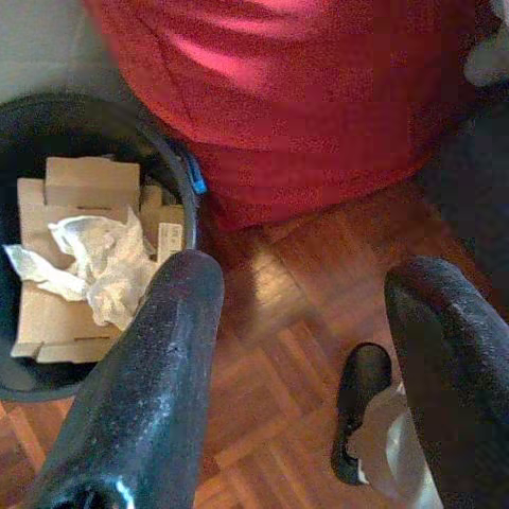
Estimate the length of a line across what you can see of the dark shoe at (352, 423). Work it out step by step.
True size ≈ 19.4 cm
Edge pixels: (337, 476), (376, 345)
Size in pixels = √((376 - 337)² + (476 - 345)²) = 137 px
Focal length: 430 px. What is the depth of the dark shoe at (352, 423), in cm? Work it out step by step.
Distance from the camera = focal length · true size / size in pixels = 430 · 19.4 / 137 = 60.9 cm
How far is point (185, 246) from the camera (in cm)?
39.7
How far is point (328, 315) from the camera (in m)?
0.650
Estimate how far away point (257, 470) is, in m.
0.627
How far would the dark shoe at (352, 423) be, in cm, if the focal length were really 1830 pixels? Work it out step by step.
Distance from the camera = focal length · true size / size in pixels = 1830 · 19.4 / 137 = 259.1 cm
